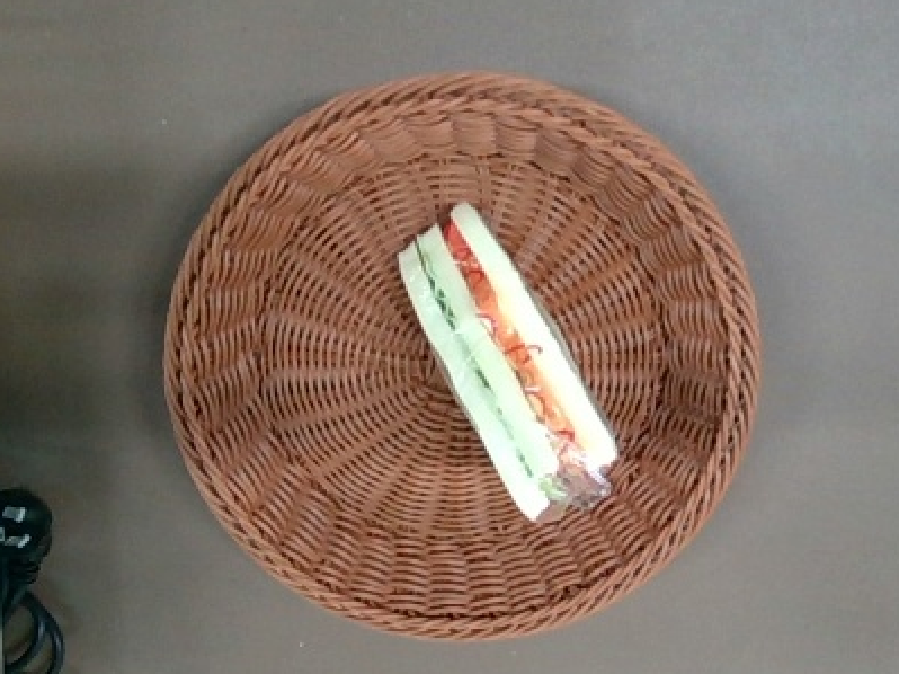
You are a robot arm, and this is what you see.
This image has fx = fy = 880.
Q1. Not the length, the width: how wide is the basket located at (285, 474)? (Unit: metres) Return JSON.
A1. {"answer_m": 0.288}

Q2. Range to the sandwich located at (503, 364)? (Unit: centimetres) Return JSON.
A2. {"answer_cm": 38.4}

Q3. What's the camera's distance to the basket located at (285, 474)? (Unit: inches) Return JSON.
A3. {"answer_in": 19.2}

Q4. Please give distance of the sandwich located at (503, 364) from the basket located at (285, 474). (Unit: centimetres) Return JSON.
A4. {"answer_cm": 16.4}

